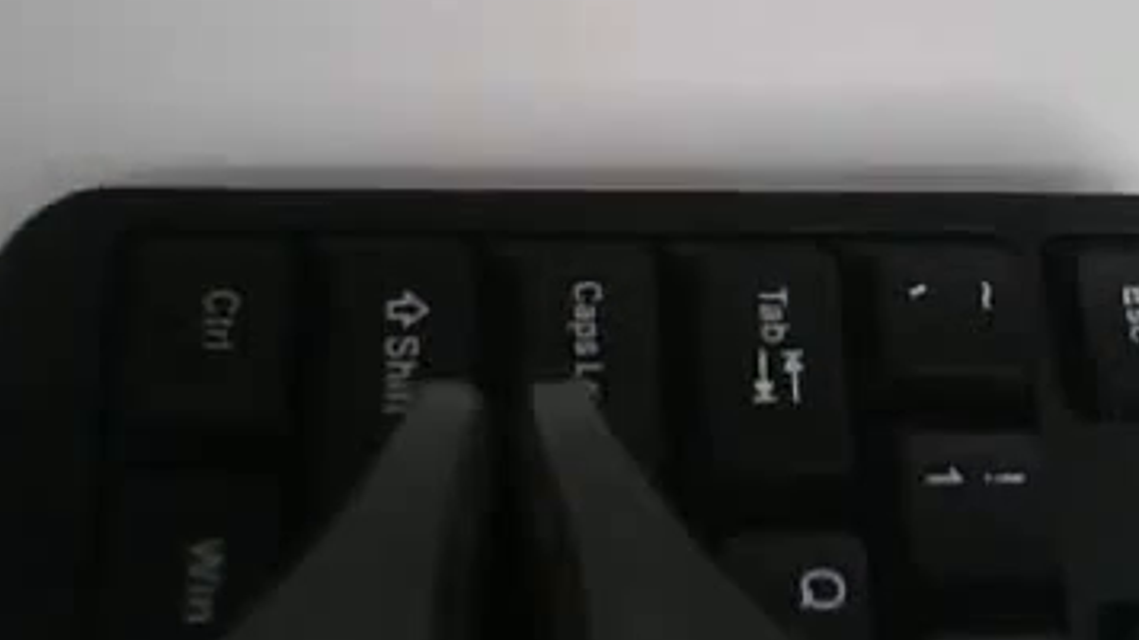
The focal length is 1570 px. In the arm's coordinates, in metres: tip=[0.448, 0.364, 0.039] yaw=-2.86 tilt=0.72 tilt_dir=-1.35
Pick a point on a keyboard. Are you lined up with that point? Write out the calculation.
Keyboard: pixel (990, 443)
Where the gripper would land if lowered vertically: (456, 623)
Offset right in the image ≈ 0.052 m
Offset up in the image ≈ 0.017 m
Image right, in the arm's axes = (cos(yaw), sin(yaw)) = (cos(-2.86), sin(-2.86)) = (-0.961, -0.278)
Image up, in the arm's axes = (-sin(yaw), cos(yaw)) = (0.278, -0.961)
Move = offset right · image right + offset up · image up = 0.052 · (-0.961, -0.278) + 0.017 · (0.278, -0.961) = (-0.045, -0.031) m
New position = tip + move = (0.448, 0.364) + (-0.045, -0.031) = (0.403, 0.333) m
Length of the move = √((-0.045)² + (-0.031)²) = 0.055 m
Lined up (within 0.02 m)? 0.055 ≥ 0.02, so no
